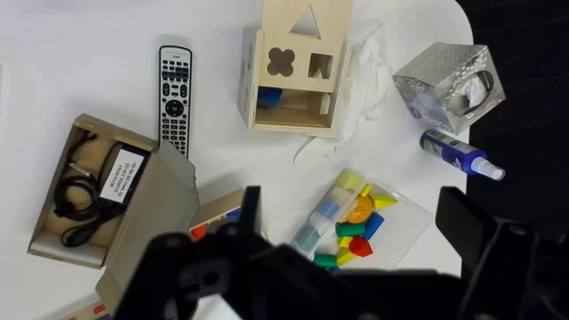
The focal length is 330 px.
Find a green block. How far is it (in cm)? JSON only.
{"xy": [346, 229], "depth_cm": 74.1}
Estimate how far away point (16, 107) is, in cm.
52.0
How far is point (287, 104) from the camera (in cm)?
60.7
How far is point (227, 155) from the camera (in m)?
0.64
